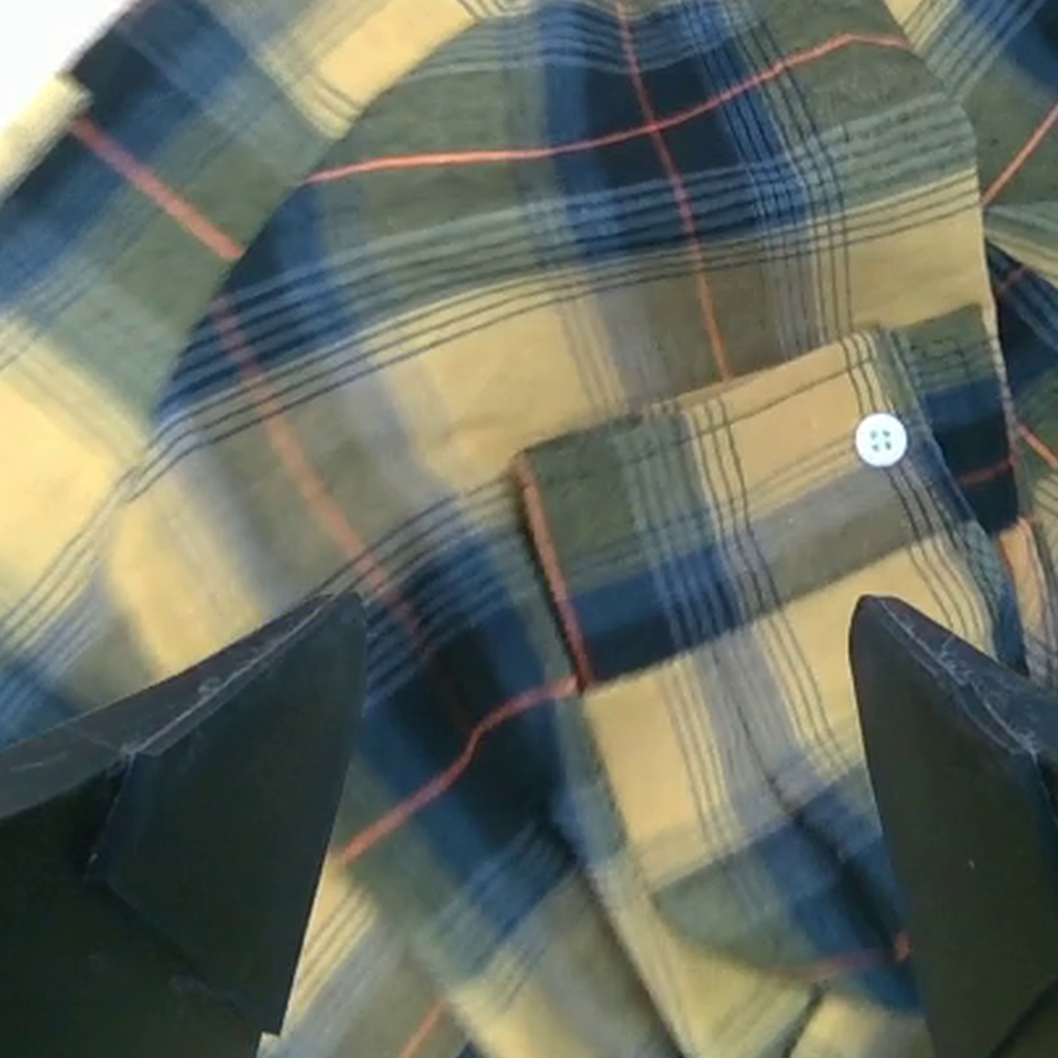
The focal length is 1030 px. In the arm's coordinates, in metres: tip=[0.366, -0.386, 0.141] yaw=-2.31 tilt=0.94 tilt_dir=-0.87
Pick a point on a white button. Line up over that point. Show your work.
White button: pixel (875, 438)
Going straight down, the gripper lands at: (561, 589)
Gap right in the image ≈ 0.075 m
Gap up in the image ≈ 0.033 m
Image right, in the arm's axes = (cos(yaw), sin(yaw)) = (cos(-2.31), sin(-2.31)) = (-0.674, -0.739)
Image up, in the arm's axes = (-sin(yaw), cos(yaw)) = (0.739, -0.674)
Move = gap right × image right + gap up × image up = 0.075 × (-0.674, -0.739) + 0.033 × (0.739, -0.674) = (-0.026, -0.078) m
Goal = tip + move = (0.366, -0.386) + (-0.026, -0.078) = (0.340, -0.464) m
Length of the move = √((-0.026)² + (-0.078)²) = 0.082 m
Lined up to begin with (within 0.02 m)? 0.082 ≥ 0.02, so no
